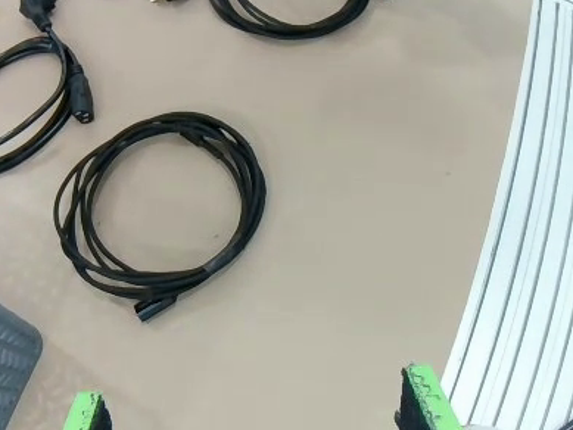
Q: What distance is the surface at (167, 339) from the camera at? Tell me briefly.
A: The estimated depth of the surface at (167, 339) from the camera is 397 mm.
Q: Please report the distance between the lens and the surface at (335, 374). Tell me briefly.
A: Looking through the camera, the surface at (335, 374) is about 389 mm away.
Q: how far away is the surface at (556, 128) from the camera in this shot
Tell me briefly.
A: The surface at (556, 128) is at a depth of 638 mm.
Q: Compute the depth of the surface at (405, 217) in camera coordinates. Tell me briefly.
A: In this image, the depth of the surface at (405, 217) is roughly 436 mm.
